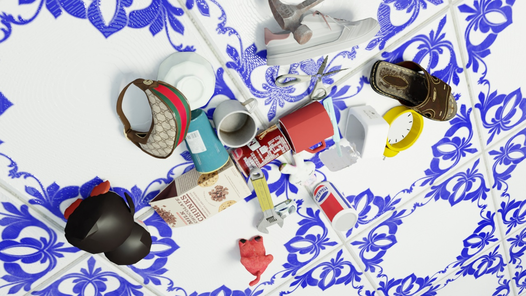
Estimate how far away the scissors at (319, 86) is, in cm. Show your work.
Edges: (275, 83), (348, 68)
Physical size across the line of sight ≈ 15.7 cm
Size in the image = √((348 - 275)² + (83 - 68)²) = 75 px
Focal length ≈ 380 px
Distance from the camera = focal length · physical size / size in the image = 380 · 15.7 / 75 = 79.5 cm
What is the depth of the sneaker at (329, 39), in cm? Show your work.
Edges: (267, 52), (378, 22)
Physical size across the line of sight ≈ 22.4 cm
Size in the image = √((378 - 267)² + (52 - 22)²) = 115 px
Distance from the camera = focal length · physical size / size in the image = 380 · 22.4 / 115 = 74.0 cm
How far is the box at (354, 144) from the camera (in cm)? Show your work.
Edges: (372, 107), (331, 171)
Physical size across the line of sight ≈ 18.1 cm
Size in the image = √((372 - 331)² + (171 - 107)²) = 76 px
Distance from the camera = focal length · physical size / size in the image = 380 · 18.1 / 76 = 90.5 cm
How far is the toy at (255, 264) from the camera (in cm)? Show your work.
Edges: (241, 238), (257, 282)
Physical size across the line of sight ≈ 12.5 cm
Size in the image = √((257 - 241)² + (282 - 238)²) = 47 px
Distance from the camera = focal length · physical size / size in the image = 380 · 12.5 / 47 = 101.1 cm
